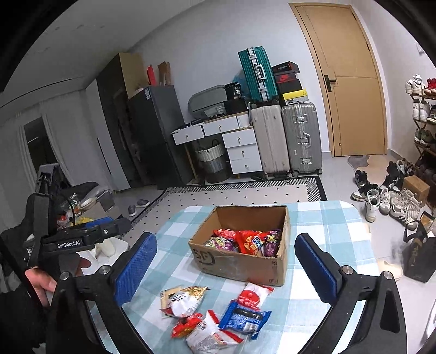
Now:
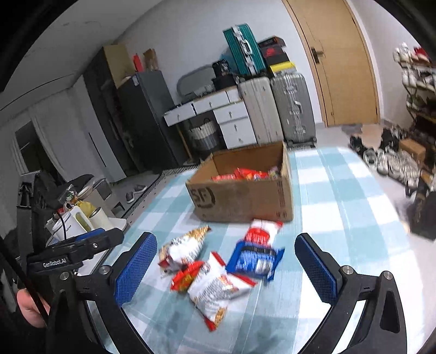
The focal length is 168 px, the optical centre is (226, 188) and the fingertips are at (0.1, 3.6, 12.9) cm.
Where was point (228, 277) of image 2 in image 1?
[220, 334]
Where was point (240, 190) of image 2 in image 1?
[238, 260]
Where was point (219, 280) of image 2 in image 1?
[212, 337]
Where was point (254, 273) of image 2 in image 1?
[242, 331]
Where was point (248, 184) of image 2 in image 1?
[245, 257]
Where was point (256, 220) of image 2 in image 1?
[250, 284]
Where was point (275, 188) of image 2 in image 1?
[269, 264]
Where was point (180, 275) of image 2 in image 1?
[180, 327]
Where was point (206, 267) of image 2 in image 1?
[203, 324]
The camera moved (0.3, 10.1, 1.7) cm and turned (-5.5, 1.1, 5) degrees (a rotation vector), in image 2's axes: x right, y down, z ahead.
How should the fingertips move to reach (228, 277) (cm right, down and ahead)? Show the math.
In image 1: (220, 334)
Lens distortion: too large to triangulate
Depth by eye ≈ 19.8 cm
Right of the camera ≈ 0.3 cm
Down from the camera ≈ 11.7 cm
From the fingertips = (right, down, depth) - fingertips = (0.3, 11.7, 19.8) - (0.1, 3.6, 12.9) = (0.2, 8.1, 6.9) cm
Between the fingers? no
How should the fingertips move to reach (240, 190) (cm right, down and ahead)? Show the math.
In image 1: (238, 260)
Lens distortion: too large to triangulate
Depth by eye ≈ 28.8 cm
Right of the camera = (x - centre x) × depth / focal length = (240 - 226) × 28.8 / 168 = 2.4 cm
Down from the camera = (y - centre y) × depth / focal length = (190 - 188) × 28.8 / 168 = 0.3 cm
From the fingertips = (right, down, depth) - fingertips = (2.4, 0.3, 28.8) - (0.1, 3.6, 12.9) = (2.3, -3.3, 15.9) cm
Between the fingers? no
